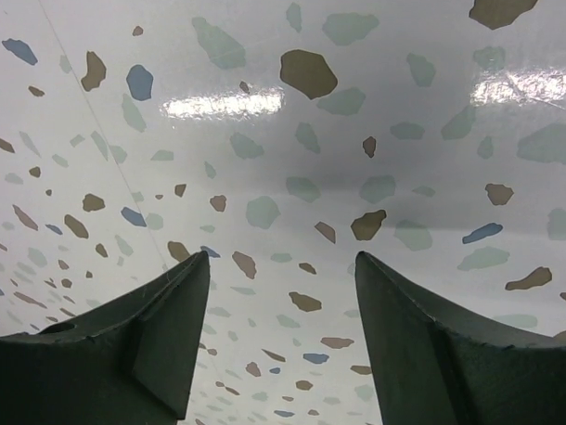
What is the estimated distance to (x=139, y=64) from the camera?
0.478 ft

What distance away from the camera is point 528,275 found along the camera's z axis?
15.5 cm

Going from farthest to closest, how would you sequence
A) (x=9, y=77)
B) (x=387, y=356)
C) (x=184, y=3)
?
(x=9, y=77) → (x=184, y=3) → (x=387, y=356)

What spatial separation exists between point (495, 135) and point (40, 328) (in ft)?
1.311

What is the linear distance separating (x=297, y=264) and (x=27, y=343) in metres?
0.152

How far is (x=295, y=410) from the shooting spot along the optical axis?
0.298 meters

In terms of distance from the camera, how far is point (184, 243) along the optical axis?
8.11 inches

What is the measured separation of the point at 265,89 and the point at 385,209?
2.74 inches

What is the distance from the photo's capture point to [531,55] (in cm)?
10.8

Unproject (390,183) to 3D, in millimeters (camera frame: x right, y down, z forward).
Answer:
(43, -12, 147)

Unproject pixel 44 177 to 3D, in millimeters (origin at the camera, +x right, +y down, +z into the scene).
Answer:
(-135, -20, 205)

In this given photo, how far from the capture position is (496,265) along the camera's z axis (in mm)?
157

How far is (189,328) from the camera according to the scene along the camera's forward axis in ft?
0.390

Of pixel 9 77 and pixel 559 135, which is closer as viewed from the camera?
pixel 559 135

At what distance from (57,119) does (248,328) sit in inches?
6.46

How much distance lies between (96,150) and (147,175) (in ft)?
0.094

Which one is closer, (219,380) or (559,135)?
(559,135)

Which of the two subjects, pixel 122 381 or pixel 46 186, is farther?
pixel 46 186

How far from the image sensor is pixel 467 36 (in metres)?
0.110

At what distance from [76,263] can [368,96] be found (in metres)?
0.226

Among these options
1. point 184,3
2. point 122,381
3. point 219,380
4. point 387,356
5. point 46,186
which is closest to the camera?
point 122,381

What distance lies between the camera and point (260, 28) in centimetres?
12.5

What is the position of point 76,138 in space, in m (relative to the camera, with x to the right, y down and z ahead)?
(-0.102, -0.036, 0.180)
